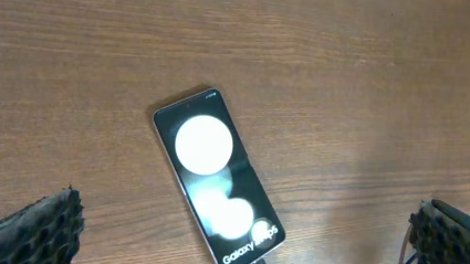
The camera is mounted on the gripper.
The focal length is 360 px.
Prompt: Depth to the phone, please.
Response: 13.4 in

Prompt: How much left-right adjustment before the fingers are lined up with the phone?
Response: 1.2 in left

